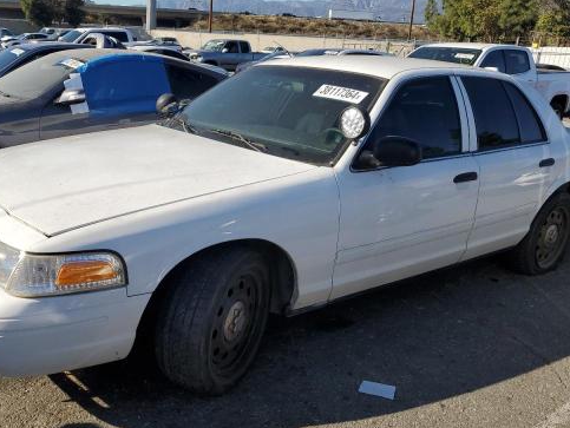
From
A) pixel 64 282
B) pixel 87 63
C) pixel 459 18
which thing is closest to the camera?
pixel 64 282

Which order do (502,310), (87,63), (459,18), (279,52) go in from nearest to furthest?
(502,310) < (87,63) < (279,52) < (459,18)

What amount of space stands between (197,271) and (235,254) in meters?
0.21

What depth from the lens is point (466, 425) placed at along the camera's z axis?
10.3 ft

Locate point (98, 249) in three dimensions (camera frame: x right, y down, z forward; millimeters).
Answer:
(-751, 143, 2561)

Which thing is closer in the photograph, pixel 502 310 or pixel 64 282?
pixel 64 282

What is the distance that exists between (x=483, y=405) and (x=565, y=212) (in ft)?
8.24

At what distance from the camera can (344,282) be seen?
356 cm

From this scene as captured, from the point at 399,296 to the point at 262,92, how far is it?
1.72 m

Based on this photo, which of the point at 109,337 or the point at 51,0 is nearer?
the point at 109,337

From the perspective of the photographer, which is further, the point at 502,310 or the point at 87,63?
the point at 87,63

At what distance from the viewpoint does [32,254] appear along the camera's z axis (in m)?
2.49

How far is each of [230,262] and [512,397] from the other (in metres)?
1.67

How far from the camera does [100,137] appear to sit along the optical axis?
400 centimetres

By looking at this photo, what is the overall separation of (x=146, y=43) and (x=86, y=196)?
18655 mm

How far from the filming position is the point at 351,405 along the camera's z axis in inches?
126

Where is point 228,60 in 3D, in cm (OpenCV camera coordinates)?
(-218, -587, 2472)

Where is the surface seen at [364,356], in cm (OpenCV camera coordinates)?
(45, 81, 370)

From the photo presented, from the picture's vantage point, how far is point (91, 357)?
267 centimetres

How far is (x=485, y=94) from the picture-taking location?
449 cm

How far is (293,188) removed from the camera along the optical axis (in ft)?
10.5

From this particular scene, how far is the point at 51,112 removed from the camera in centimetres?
599

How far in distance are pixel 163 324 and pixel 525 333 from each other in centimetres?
249
